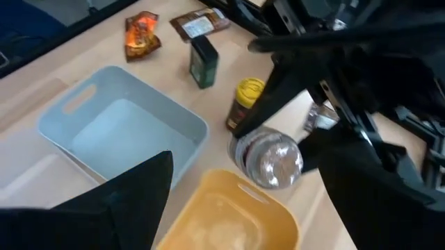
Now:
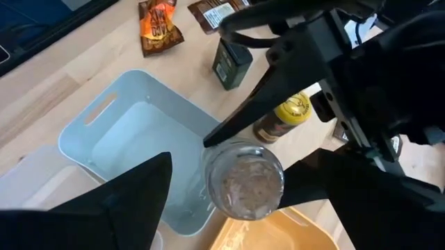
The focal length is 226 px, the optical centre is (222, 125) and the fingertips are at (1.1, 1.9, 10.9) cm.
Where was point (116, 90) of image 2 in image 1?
[95, 83]
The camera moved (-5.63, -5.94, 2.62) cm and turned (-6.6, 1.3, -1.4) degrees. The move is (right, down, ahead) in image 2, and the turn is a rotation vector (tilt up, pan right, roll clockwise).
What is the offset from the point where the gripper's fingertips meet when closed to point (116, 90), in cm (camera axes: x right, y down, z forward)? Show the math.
Match in image 1: (95, 83)
Lens distortion: small
Corrected for the turn = (95, 83) rotated by (6.6, -1.3, 1.4) degrees = (86, 51)
Disparity in y = 51 - 90 = -39 px
Pixels from centre = 51 - 125 = -74 px
Depth = (focal length · move down - pixels from centre · move ahead) / disparity = (226 · (-5.94) - (-74) · 2.62) / (-39) = (-1342.44 - (-193.88)) / (-39) = -1148.56 / (-39) = 29.5 cm
Right of the camera = (x - centre x) · depth / focal length = (116 - 222) · 29.5 / 226 = -13.8 cm
Down from the camera = (y - centre y) · depth / focal length = (90 - 125) · 29.5 / 226 = -4.6 cm
Offset = (right, down, depth) - fingertips = (-13.8, -4.6, 29.5) - (1.1, 1.9, 10.9) = (-14.9, -6.5, 18.6) cm
Between the fingers? no
